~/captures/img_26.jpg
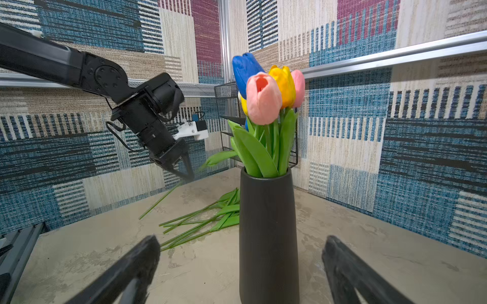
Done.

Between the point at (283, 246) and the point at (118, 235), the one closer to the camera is the point at (283, 246).
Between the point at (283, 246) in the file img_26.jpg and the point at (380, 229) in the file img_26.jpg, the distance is 0.36 metres.
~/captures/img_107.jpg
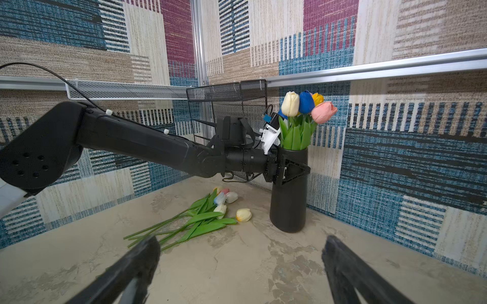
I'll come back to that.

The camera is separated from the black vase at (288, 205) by 0.45 metres.
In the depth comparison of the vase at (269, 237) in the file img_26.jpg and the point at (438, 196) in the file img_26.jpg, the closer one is the vase at (269, 237) in the file img_26.jpg.
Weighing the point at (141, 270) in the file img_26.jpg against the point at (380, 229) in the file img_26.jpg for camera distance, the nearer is the point at (141, 270) in the file img_26.jpg.
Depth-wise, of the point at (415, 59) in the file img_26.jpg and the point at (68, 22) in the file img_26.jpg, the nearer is the point at (415, 59) in the file img_26.jpg.
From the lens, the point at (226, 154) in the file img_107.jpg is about 0.38 metres away.
